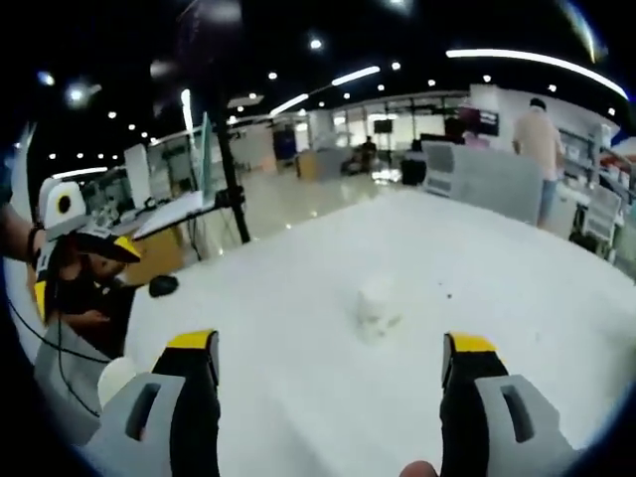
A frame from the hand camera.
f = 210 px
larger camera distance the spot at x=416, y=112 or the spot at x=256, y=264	The spot at x=416, y=112
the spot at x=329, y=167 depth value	5.0 m
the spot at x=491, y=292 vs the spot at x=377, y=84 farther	The spot at x=377, y=84
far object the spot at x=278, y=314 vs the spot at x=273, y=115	The spot at x=273, y=115
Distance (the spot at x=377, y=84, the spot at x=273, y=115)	3.0 m
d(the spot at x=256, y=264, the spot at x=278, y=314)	0.2 m
